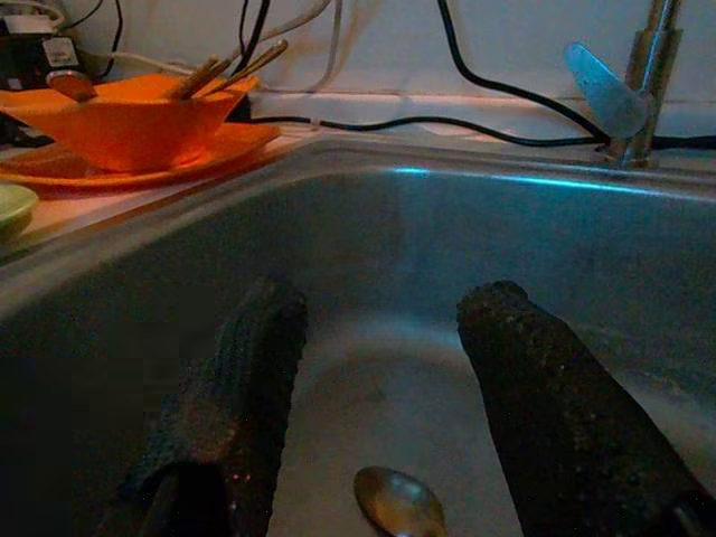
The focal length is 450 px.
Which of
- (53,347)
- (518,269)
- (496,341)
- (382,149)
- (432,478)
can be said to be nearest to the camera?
(496,341)

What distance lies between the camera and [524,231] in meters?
0.334

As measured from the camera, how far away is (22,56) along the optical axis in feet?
1.869

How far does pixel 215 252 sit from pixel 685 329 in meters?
0.321

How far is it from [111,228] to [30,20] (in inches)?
19.93

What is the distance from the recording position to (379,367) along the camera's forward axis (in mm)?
382

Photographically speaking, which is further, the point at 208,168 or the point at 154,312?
the point at 208,168

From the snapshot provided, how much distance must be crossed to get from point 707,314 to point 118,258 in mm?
365

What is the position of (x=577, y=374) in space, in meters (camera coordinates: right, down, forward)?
(0.034, 0.017, 0.068)

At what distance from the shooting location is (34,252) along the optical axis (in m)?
0.232

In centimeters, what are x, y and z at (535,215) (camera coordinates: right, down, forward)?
(13.1, -3.4, 32.7)

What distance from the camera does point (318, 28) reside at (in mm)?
444

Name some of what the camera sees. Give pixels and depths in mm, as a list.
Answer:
- small metal spoon [399, 501]: 288 mm

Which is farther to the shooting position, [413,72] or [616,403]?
[413,72]

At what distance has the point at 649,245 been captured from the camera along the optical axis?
11.71 inches

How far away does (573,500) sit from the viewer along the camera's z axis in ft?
0.204

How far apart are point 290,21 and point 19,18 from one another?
1.267 feet

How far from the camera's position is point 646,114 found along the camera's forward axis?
28.6 centimetres
